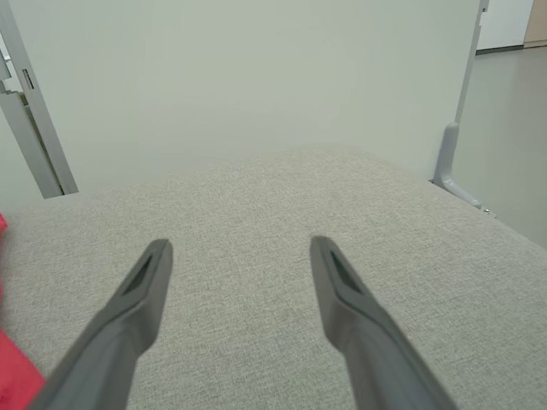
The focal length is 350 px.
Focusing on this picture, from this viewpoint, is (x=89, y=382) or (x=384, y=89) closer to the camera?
(x=89, y=382)

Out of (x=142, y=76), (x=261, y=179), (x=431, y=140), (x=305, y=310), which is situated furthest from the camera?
(x=431, y=140)

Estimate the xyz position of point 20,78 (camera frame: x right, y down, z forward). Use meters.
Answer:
(-0.468, -0.238, 0.592)

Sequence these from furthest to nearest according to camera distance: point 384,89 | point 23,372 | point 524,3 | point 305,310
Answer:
point 524,3 → point 384,89 → point 305,310 → point 23,372

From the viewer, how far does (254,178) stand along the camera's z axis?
1.453 feet

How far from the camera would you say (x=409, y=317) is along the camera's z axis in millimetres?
254

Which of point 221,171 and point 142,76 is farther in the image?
point 142,76

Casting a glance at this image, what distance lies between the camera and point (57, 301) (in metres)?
0.251

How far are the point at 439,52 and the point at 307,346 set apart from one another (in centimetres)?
88.6

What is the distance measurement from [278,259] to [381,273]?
0.271 feet

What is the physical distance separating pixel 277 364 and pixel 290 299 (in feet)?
0.178

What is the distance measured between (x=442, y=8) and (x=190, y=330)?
918 millimetres

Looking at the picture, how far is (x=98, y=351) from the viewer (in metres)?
0.064

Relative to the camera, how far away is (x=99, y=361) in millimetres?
62

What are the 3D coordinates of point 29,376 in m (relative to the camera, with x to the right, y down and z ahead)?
(-0.142, 0.101, 0.179)

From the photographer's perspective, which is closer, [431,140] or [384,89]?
[384,89]

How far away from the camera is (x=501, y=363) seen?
0.228m

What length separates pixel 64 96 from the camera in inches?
24.97

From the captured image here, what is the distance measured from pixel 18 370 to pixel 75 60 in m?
0.611

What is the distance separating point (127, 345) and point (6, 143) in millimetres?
764

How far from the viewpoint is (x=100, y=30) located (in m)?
0.610

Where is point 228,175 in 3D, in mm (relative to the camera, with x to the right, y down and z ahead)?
(-59, -39, 455)

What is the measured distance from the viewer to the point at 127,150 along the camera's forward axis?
2.368 feet
